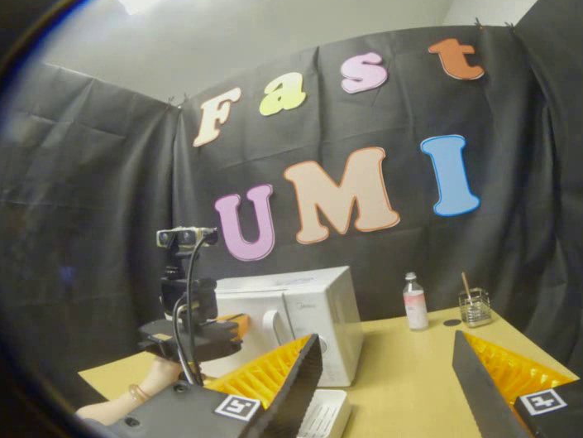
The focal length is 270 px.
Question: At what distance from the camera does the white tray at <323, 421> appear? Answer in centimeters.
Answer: Estimated at 28.7cm.

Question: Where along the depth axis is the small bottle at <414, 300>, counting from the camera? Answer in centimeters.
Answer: That's 65.9cm.

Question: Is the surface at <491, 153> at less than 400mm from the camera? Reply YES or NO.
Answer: NO

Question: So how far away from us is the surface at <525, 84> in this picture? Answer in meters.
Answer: About 0.571m from the camera.

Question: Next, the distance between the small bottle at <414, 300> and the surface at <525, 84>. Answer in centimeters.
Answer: roughly 96.6cm

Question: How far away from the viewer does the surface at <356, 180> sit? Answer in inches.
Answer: Approximately 34.4in.

